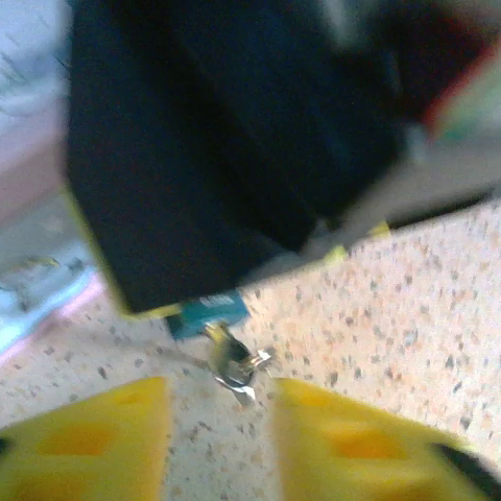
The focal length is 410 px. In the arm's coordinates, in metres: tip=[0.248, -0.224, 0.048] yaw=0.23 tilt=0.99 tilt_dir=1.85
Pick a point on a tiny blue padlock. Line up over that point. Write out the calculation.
Tiny blue padlock: at (206, 309)
Where the gripper would land: (230, 421)
Gap right in the image ~ -0.003 m
Gap up in the image ~ 0.022 m
Image right, in the arm's axes = (cos(yaw), sin(yaw)) = (cos(0.23), sin(0.23)) = (0.974, 0.228)
Image up, in the arm's axes = (-sin(yaw), cos(yaw)) = (-0.228, 0.974)
Move = gap right * image right + gap up * image up = -0.003 * (0.974, 0.228) + 0.022 * (-0.228, 0.974) = (-0.008, 0.021) m
Goal = tip + move = (0.248, -0.224) + (-0.008, 0.021) = (0.240, -0.203) m
Distance to move = sqrt((-0.008)**2 + 0.021**2) = 0.022 m
Lined up before moving (within 0.02 m)? 0.022 >= 0.02, so no
